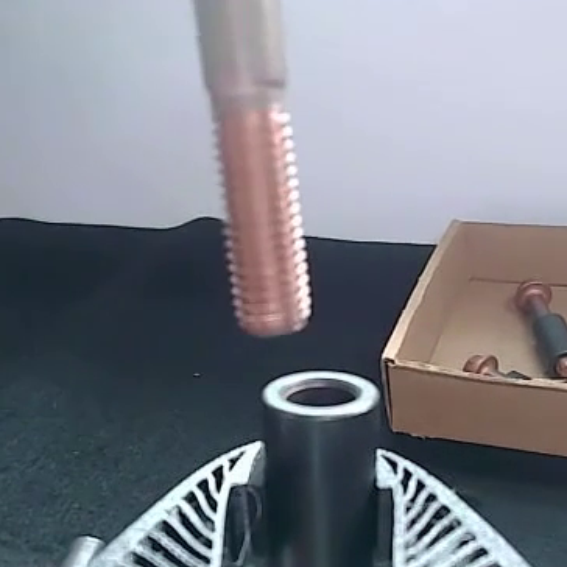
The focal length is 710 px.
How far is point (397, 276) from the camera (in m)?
0.459
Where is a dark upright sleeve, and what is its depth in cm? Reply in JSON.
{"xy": [320, 499], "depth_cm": 11.6}
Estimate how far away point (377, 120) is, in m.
0.438
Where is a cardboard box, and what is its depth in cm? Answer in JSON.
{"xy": [561, 413], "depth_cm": 28.7}
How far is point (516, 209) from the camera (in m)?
0.439
